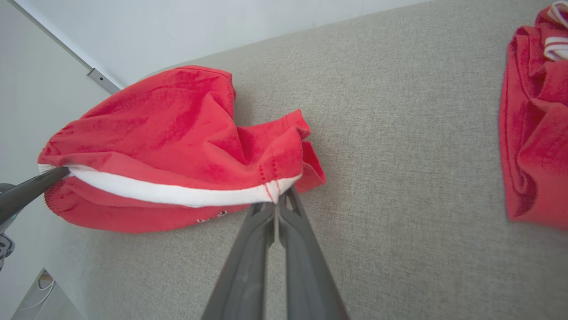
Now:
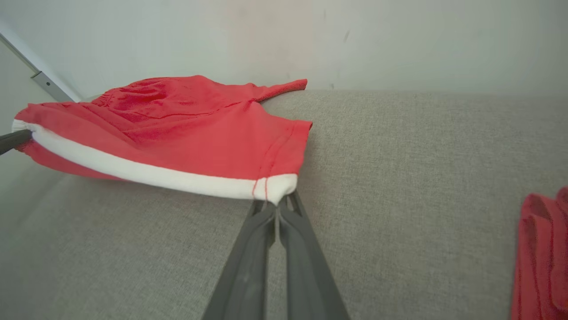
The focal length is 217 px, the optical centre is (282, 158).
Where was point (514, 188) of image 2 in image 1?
[500, 27]
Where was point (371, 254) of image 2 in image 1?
[393, 84]
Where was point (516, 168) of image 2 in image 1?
[503, 16]
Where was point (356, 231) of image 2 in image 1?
[381, 77]
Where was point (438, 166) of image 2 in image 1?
[440, 29]
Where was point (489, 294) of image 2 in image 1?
[481, 82]
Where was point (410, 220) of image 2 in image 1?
[420, 61]
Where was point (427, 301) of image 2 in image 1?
[436, 96]
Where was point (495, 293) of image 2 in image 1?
[486, 81]
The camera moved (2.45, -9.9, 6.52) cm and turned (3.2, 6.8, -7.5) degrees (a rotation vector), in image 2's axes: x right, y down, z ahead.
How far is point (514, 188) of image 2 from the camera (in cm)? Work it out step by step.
Same point in image 1: (500, 27)
Lens distortion: too large to triangulate
Estimated depth ≈ 13.7 cm
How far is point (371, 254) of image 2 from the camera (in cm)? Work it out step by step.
Same point in image 1: (393, 84)
Lens distortion: small
Without the rotation = (393, 84) rotated by (-3.2, -6.8, 7.5) degrees = (368, 113)
Shift in y = 113 - 254 = -141 px
Pixels from centre = 113 - 158 = -45 px
Depth = (focal length * move down - pixels from centre * move ahead) / shift = (217 * (-9.9) - (-45) * 6.52) / (-141) = (-2148.3 - (-293.4)) / (-141) = -1854.9 / (-141) = 13.2 cm
